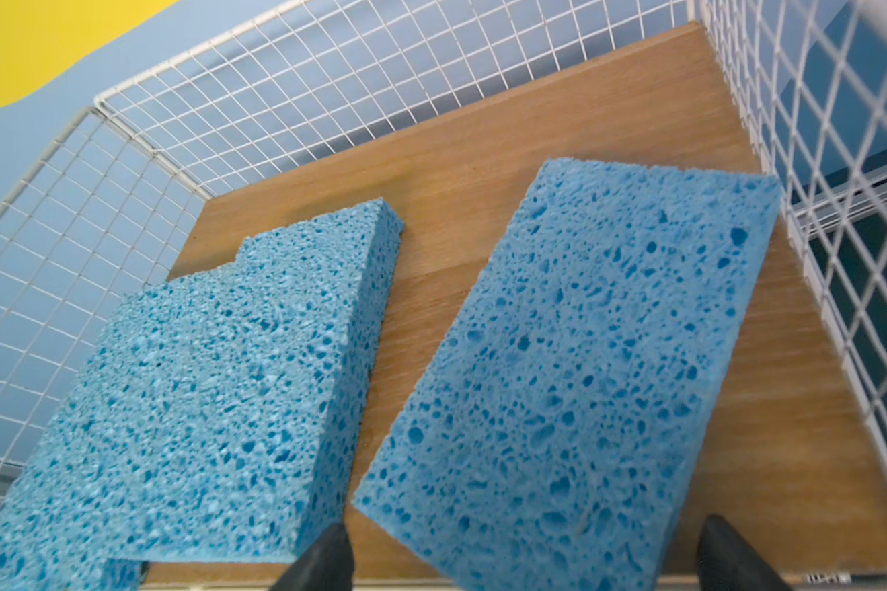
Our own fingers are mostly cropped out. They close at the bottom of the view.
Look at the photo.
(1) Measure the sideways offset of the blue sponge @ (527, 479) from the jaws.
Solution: 3 mm right
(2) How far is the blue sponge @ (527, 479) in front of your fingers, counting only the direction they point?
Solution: 15 mm
